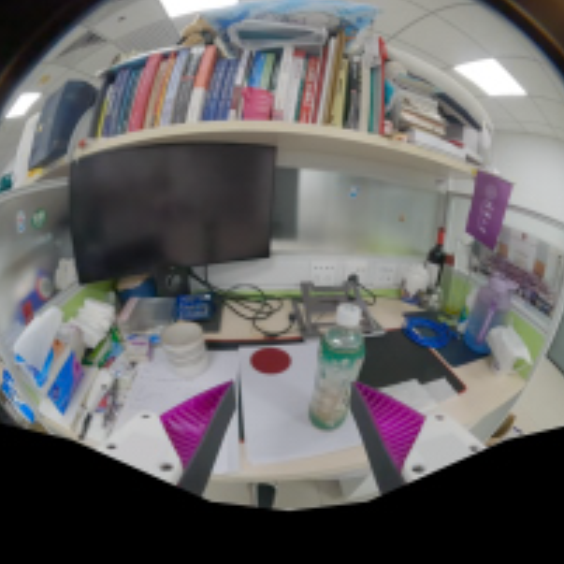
- The white board at (267, 416) closer than 500 mm to the lens? Write 1 for yes and 0 for no.
- 1
- Checking: how far is the dark monitor at (169, 209) from my camera right now? No need to be exact.
- 539 mm
- What's farther from the viewpoint: the flat dark red disc at (270, 360) or the surface at (209, 425)?
- The flat dark red disc at (270, 360)
- distance camera the surface at (489, 377)
No need to be exact.
- 403 mm
- distance the flat dark red disc at (270, 360) and the white board at (267, 416)
No need to be exact.
- 152 mm
- Tell which is farther away: the surface at (228, 290) or the surface at (122, 248).
- The surface at (228, 290)
- Give an estimate of the distance between the surface at (256, 282) and the surface at (122, 248). No need to be exact.
- 424 mm
